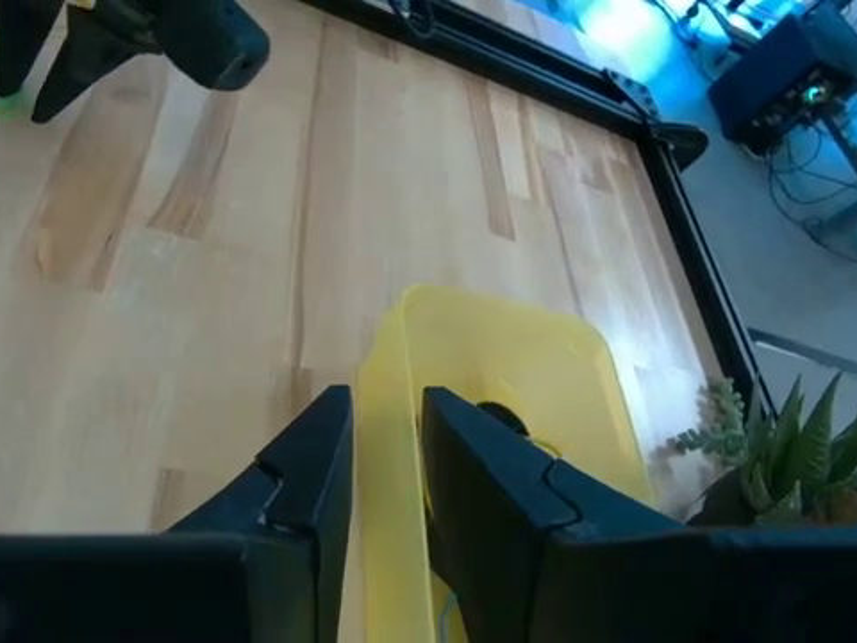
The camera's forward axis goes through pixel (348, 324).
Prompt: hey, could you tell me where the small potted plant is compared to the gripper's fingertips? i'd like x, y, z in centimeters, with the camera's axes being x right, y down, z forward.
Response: (21.2, 6.2, 17.3)

